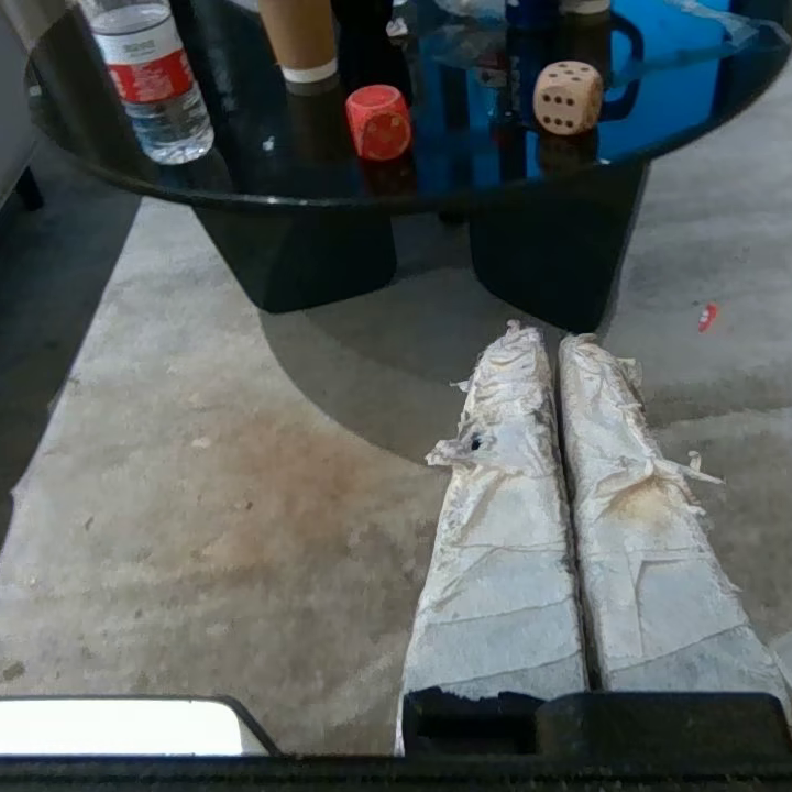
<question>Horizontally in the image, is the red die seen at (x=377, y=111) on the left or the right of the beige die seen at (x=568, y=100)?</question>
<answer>Left</answer>
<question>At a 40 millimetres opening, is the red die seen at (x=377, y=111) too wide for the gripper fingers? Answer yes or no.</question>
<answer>Yes</answer>
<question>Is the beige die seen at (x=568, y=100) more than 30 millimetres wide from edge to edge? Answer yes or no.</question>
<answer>Yes</answer>
